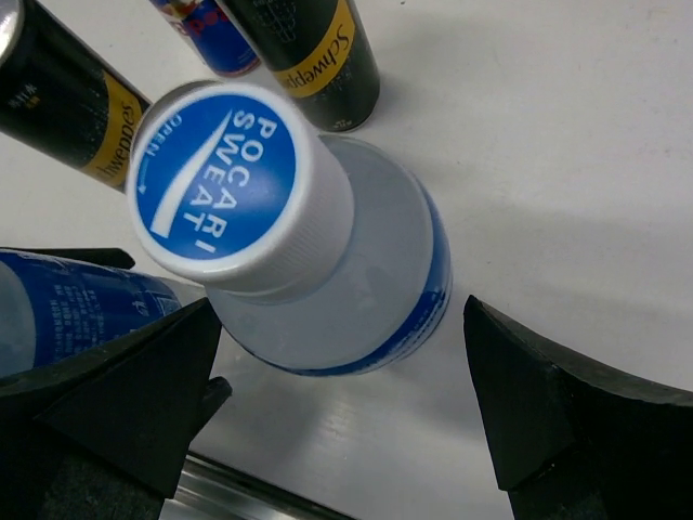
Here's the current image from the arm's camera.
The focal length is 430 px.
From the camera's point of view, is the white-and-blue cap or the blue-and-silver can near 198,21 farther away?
The blue-and-silver can sits farther back.
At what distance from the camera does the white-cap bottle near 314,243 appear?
I'd estimate 6.2 cm.
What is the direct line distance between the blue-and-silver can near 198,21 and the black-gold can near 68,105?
About 10.8 cm apart.
